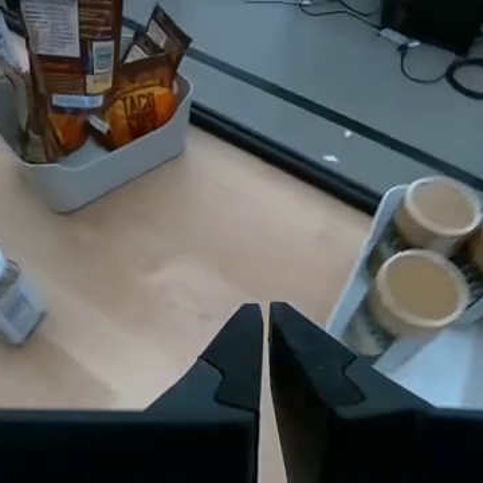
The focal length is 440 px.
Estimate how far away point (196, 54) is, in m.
2.024
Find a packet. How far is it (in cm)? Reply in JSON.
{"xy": [71, 26], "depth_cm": 34.0}
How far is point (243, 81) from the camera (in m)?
1.923
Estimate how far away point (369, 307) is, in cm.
31.5
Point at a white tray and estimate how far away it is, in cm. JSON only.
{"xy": [450, 368], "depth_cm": 37.4}
